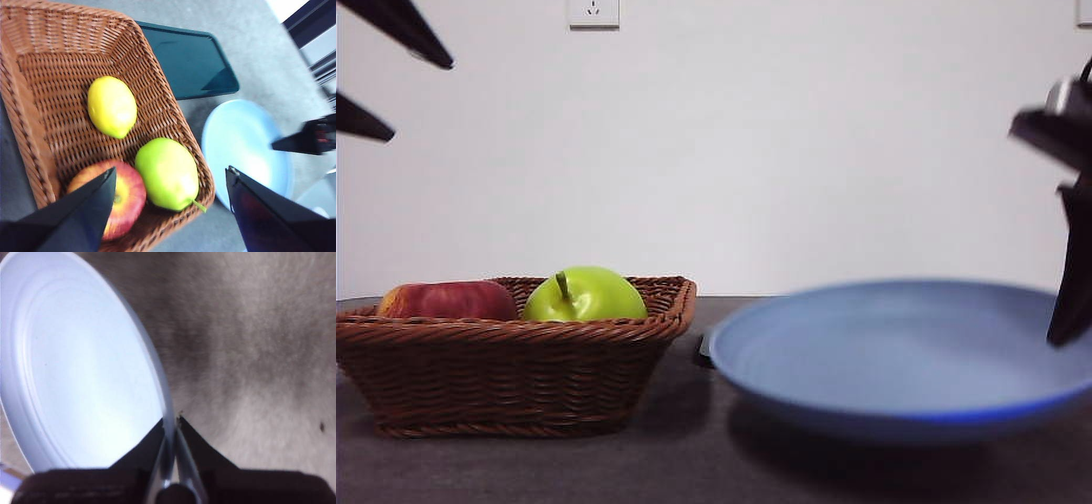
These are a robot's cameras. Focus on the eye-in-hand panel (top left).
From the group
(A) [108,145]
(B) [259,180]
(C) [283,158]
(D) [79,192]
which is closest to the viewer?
(D) [79,192]

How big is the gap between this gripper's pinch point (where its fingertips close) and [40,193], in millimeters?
130

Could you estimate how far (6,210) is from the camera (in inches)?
9.11

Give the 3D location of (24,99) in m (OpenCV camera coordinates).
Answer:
(-0.146, -0.027, 0.236)

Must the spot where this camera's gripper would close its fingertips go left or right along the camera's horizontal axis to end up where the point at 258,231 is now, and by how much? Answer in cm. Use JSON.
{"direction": "right", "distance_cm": 3.0}

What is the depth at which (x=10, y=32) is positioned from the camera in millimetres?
266

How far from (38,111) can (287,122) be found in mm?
584

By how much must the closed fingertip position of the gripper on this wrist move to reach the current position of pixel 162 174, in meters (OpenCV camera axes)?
(-0.010, 0.025, 0.122)

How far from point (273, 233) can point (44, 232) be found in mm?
66

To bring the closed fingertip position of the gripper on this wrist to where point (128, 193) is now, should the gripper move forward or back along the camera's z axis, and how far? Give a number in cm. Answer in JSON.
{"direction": "forward", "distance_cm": 9.1}

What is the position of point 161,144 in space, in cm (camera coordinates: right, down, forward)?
(-1.2, 2.1, 27.6)

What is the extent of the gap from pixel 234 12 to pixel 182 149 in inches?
24.58

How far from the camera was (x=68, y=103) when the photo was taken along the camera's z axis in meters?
0.302

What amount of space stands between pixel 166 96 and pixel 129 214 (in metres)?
0.169

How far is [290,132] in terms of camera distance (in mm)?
621

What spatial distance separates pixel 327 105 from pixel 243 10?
1.483 ft

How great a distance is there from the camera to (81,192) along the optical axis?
89 mm

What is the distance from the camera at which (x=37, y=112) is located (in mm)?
274

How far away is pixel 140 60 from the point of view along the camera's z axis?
0.353m

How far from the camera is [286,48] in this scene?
2.831 ft

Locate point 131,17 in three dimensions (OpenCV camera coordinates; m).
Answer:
(-0.077, -0.207, 0.453)

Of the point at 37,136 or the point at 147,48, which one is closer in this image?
the point at 37,136

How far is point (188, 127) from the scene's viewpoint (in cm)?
32.9

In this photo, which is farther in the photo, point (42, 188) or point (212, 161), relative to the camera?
point (212, 161)

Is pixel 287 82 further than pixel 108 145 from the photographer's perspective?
Yes

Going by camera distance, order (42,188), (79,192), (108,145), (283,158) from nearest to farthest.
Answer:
(79,192)
(42,188)
(108,145)
(283,158)

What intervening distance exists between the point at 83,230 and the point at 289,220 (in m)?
0.065
